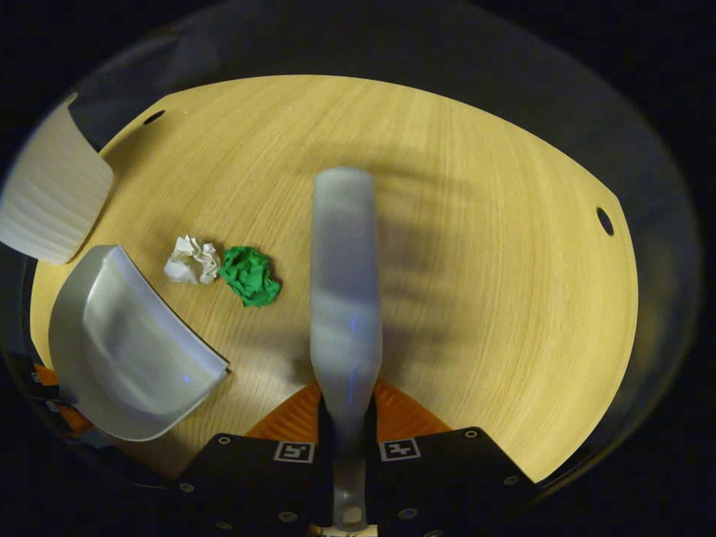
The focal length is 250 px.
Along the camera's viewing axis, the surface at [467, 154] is 192 mm out.
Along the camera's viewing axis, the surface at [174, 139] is 219 mm out.
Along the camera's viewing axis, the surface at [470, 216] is 169 mm out.
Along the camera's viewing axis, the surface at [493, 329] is 142 mm out.
